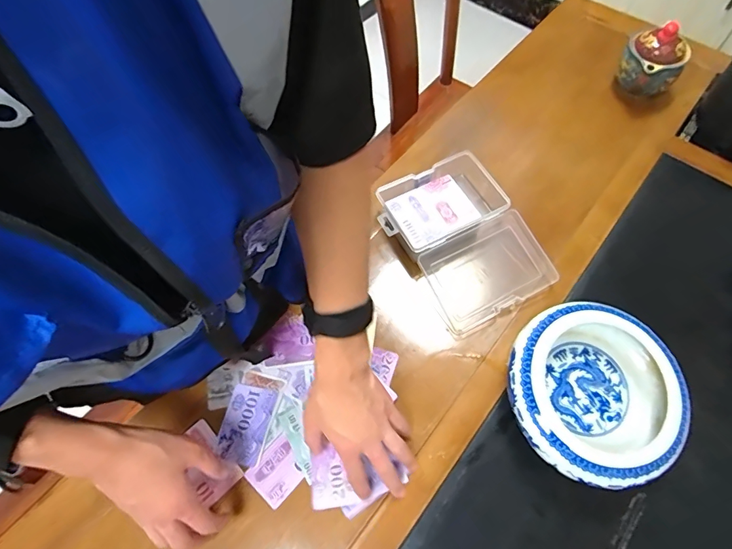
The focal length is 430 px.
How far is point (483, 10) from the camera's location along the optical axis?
6.172ft

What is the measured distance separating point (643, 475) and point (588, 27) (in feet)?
2.650

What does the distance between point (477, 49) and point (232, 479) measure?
6.483 ft

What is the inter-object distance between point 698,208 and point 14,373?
2.640 feet

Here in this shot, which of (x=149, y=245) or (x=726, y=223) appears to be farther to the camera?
(x=726, y=223)

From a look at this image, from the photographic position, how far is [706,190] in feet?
2.072

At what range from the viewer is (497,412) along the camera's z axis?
1.634ft

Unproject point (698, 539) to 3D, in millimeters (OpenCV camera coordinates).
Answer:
(362, 289, 439)

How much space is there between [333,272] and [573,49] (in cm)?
75.2

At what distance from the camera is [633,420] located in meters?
0.477

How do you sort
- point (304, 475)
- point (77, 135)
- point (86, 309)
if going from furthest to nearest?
point (304, 475) > point (86, 309) > point (77, 135)

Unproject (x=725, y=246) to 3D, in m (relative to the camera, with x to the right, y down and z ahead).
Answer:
(0.532, -0.041, 0.595)

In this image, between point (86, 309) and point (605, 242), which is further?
point (605, 242)

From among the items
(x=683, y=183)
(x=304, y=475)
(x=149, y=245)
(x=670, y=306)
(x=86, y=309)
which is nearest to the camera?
(x=149, y=245)

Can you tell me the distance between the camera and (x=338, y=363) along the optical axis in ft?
1.299

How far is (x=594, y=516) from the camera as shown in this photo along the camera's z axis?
0.452 m

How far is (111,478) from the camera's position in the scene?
0.382 meters

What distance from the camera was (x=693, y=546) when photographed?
1.436 feet

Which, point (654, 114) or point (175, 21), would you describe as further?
point (654, 114)

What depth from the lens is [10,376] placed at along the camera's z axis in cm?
19.2

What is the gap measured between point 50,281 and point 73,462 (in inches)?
9.48

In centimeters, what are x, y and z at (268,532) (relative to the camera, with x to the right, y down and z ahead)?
(-10.2, 27.7, 46.5)

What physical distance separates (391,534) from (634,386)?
0.331m
